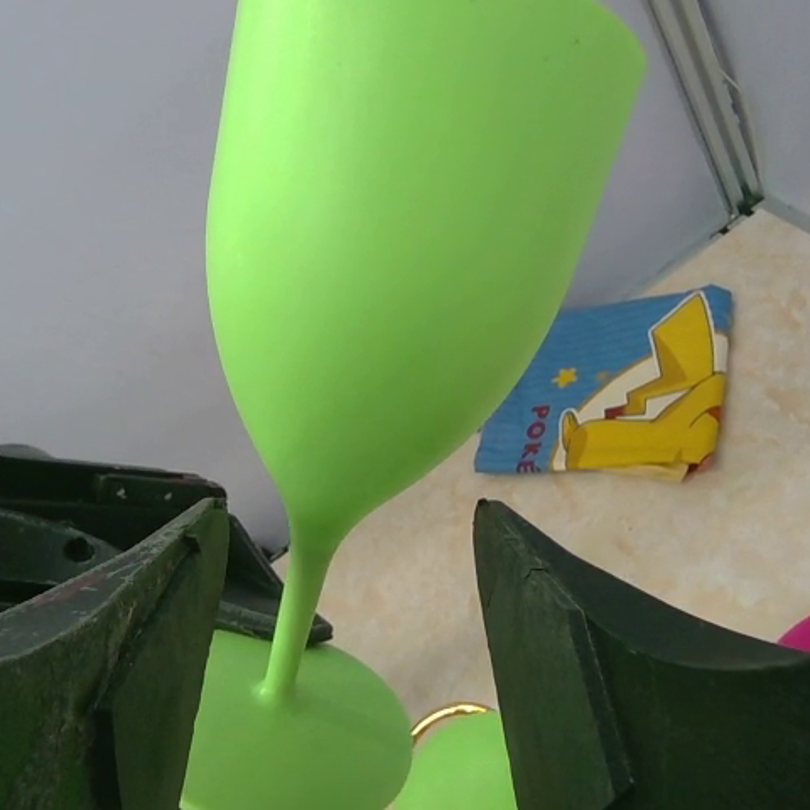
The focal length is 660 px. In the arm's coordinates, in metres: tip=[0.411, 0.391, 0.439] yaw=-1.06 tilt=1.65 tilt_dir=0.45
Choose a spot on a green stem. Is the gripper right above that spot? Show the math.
Green stem: at (307, 569)
Spot straight below the gripper: (352, 500)
Error right in the image ≈ -0.018 m
Error up in the image ≈ -0.008 m
Image right, in the arm's axes = (cos(yaw), sin(yaw)) = (cos(-1.06), sin(-1.06)) = (0.489, -0.872)
Image up, in the arm's axes = (-sin(yaw), cos(yaw)) = (0.872, 0.489)
Move = error right × image right + error up × image up = -0.018 × (0.489, -0.872) + (-0.008) × (0.872, 0.489) = (-0.016, 0.012) m
Target = tip + move = (0.411, 0.391) + (-0.016, 0.012) = (0.395, 0.403) m
Length of the move = √((-0.016)² + 0.012²) = 0.02000 m
Lined up (within 0.02 m)? 0.02000 ≥ 0.02, so no
